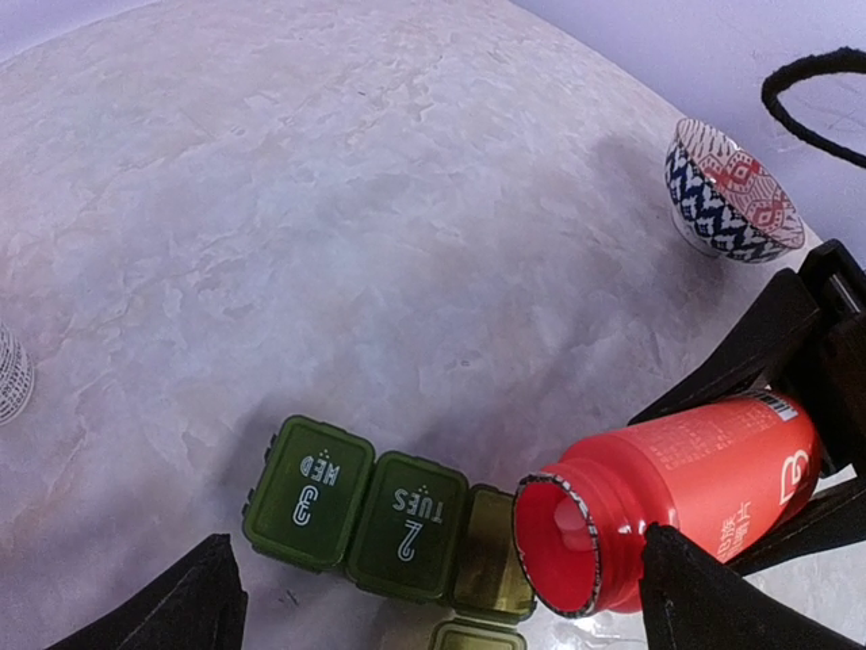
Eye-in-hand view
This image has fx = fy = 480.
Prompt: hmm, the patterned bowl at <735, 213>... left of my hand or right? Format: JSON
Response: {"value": "right"}

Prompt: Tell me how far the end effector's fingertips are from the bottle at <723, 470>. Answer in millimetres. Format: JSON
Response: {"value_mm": 75}

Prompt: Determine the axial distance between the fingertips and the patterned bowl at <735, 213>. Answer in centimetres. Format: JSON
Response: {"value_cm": 16.9}

